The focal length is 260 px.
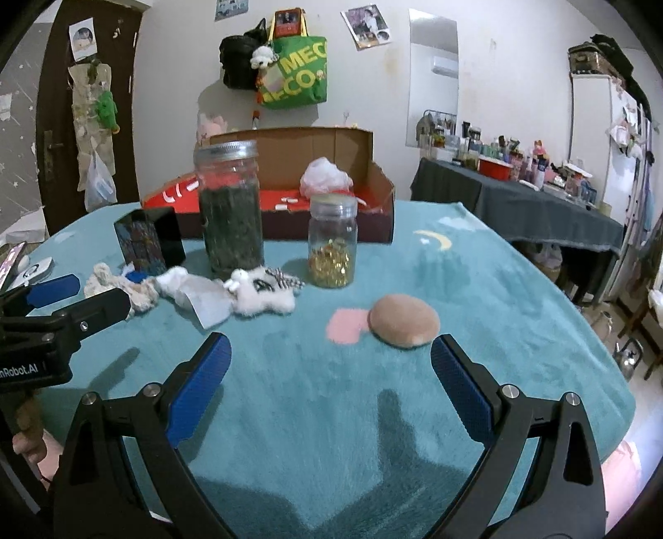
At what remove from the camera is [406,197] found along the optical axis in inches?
54.46

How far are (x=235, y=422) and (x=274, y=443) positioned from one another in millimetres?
25

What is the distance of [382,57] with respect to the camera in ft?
3.28

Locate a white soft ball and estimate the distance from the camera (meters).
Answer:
(325, 178), 0.443 meters

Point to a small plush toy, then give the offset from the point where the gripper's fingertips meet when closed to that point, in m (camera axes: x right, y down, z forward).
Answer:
(260, 292), offset (-0.055, -0.014, 0.068)

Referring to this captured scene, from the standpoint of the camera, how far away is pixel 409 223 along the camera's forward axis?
389 millimetres

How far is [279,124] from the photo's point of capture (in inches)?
47.51

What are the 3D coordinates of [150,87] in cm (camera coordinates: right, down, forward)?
(-114.0, -112.6, 103.0)

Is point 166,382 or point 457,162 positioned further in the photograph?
point 457,162

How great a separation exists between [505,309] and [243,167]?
0.26 m

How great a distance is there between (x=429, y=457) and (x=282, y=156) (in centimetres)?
53.8

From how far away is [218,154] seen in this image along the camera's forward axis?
17.0 cm

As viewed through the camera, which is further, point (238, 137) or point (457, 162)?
point (457, 162)

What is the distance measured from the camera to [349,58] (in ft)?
3.33

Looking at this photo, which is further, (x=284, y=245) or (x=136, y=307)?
(x=284, y=245)

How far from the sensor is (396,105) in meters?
1.14

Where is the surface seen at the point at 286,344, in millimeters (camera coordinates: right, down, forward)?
(-30, 55, 167)

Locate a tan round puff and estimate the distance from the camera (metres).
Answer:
(404, 319), 0.176 metres

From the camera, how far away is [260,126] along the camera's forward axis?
1.21 metres

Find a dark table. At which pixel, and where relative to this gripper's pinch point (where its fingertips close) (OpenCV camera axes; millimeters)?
(517, 203), offset (652, -246, 565)

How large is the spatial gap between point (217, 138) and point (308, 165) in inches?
8.48
